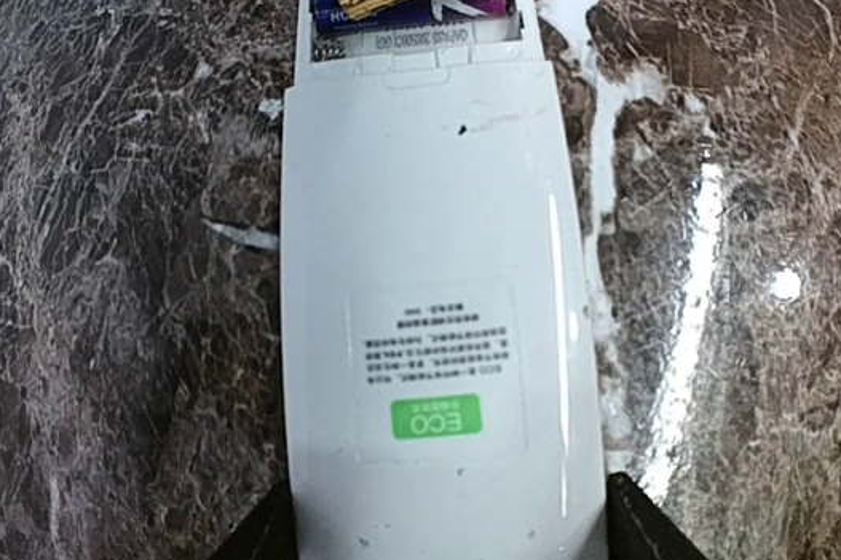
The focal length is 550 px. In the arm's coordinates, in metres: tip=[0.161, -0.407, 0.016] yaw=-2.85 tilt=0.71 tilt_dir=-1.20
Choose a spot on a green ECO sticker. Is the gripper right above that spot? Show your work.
Green ECO sticker: at (431, 417)
Where the gripper would land: (454, 506)
Error right in the image ≈ -0.002 m
Error up in the image ≈ 0.018 m
Image right, in the arm's axes = (cos(yaw), sin(yaw)) = (cos(-2.85), sin(-2.85)) = (-0.958, -0.287)
Image up, in the arm's axes = (-sin(yaw), cos(yaw)) = (0.287, -0.958)
Move = error right × image right + error up × image up = -0.002 × (-0.958, -0.287) + 0.018 × (0.287, -0.958) = (0.007, -0.017) m
New position = tip + move = (0.161, -0.407) + (0.007, -0.017) = (0.168, -0.424) m
Distance to move = √(0.007² + (-0.017)²) = 0.018 m
Lined up (within 0.02 m)? 0.018 < 0.02, so yes
